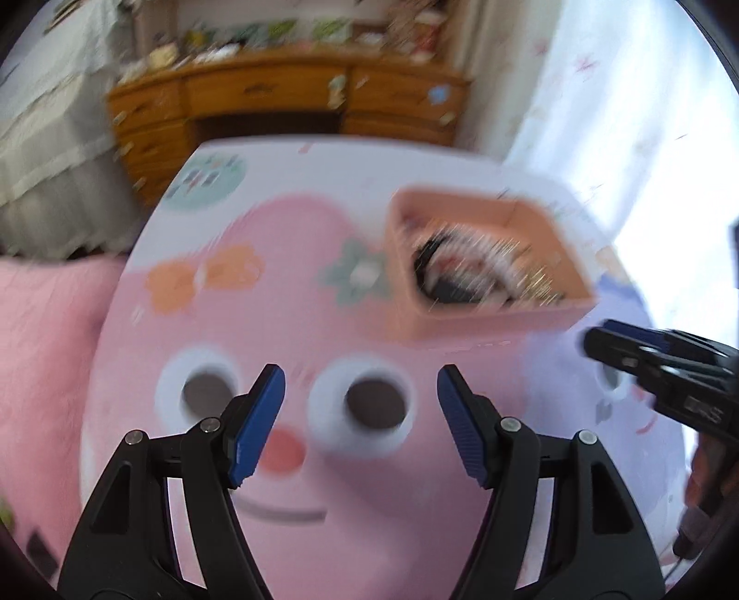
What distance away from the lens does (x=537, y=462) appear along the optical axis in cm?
5.3

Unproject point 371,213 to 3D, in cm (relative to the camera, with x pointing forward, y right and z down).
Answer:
(28.8, 0.9, -7.8)

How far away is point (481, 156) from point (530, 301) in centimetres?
55.8

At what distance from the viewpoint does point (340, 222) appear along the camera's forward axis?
0.28 metres

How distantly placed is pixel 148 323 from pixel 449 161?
0.43 metres

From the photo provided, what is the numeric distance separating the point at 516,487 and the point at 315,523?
5.57 inches

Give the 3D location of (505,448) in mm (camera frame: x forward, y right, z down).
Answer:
(63, 40, 45)

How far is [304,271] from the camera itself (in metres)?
0.23

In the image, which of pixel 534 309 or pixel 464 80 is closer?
pixel 534 309

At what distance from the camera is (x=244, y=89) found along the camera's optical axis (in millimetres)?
620

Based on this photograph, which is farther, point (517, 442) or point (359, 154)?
point (359, 154)

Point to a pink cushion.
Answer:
[46, 351]

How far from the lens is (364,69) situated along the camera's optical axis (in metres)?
0.61

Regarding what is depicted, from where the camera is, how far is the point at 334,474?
0.487 feet

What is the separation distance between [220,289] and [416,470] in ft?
0.66

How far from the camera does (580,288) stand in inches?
8.21

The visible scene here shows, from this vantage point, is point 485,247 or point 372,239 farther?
point 372,239

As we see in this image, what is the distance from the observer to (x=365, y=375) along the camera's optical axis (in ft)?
0.62
